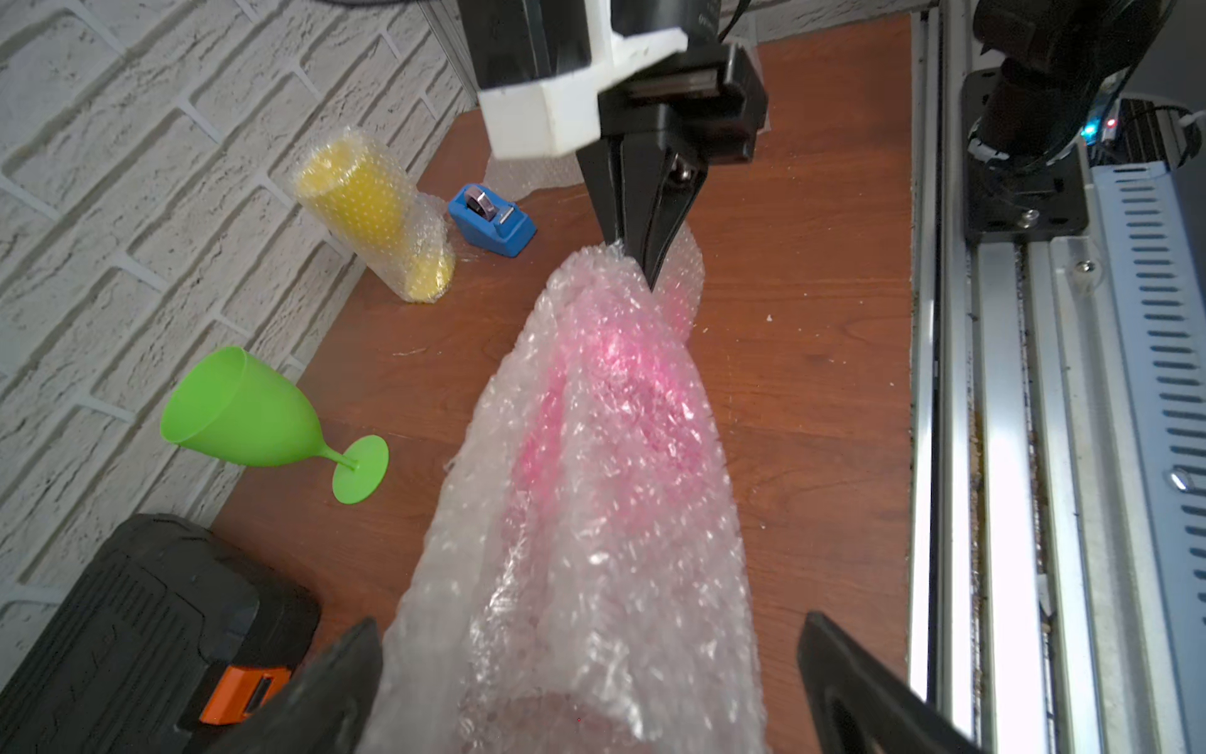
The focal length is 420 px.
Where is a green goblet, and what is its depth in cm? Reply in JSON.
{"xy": [240, 415], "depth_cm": 33.2}
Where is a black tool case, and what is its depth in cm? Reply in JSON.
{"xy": [173, 608], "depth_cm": 35.7}
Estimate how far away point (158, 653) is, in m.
0.338
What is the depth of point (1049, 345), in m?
0.297
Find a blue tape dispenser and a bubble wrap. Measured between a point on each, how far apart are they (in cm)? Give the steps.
Blue tape dispenser: pixel (492, 224), depth ≈ 51.5 cm
Bubble wrap: pixel (353, 184), depth ≈ 44.0 cm
Difference across the image ≈ 12.7 cm
Depth difference = 51.5 − 44.0 = 7.5 cm
Total distance = √(difference across the image² + depth difference²) = √(12.7² + 7.5²) = 14.7 cm
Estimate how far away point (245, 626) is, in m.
0.330
